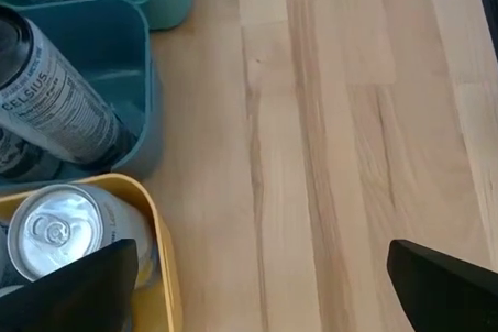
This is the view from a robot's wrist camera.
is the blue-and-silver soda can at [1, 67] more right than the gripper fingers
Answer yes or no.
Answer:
no
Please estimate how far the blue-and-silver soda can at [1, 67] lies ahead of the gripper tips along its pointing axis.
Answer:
9.6 centimetres
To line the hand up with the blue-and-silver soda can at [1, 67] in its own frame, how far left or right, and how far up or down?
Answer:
left by 13.3 centimetres, up by 5.4 centimetres
